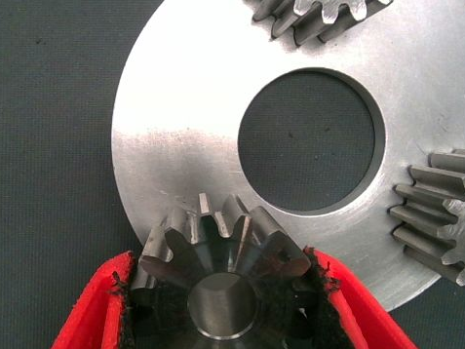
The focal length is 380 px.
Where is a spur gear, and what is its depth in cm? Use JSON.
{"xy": [447, 210], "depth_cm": 10.7}
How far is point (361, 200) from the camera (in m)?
0.131
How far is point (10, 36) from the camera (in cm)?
13.1
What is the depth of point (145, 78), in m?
0.127
